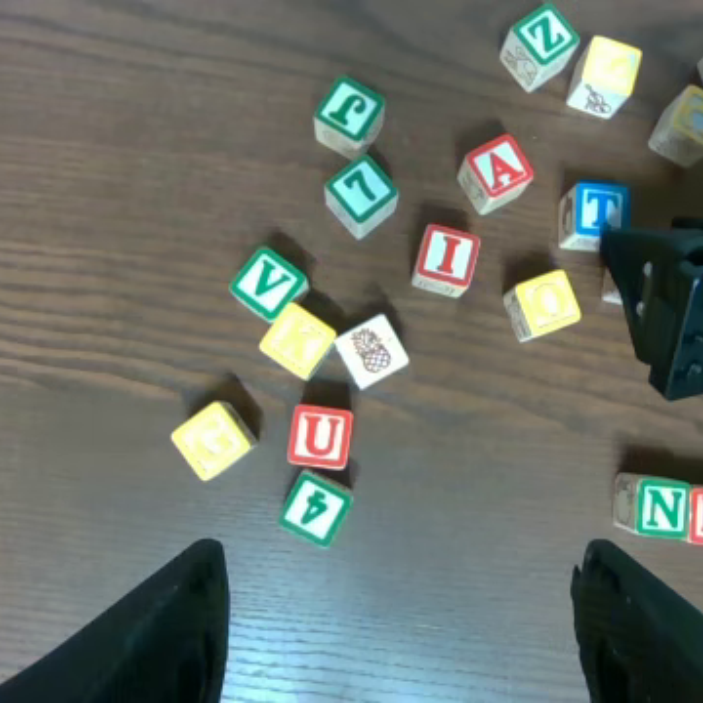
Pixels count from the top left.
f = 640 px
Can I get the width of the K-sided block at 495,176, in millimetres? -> Approximately 38 mm
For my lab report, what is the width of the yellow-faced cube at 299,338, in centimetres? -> Approximately 3.0 cm
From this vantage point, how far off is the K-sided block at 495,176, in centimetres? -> Approximately 34.9 cm
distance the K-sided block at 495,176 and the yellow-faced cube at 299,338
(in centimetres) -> Approximately 13.9 cm
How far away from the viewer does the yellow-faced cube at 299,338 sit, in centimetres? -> Approximately 33.2 cm
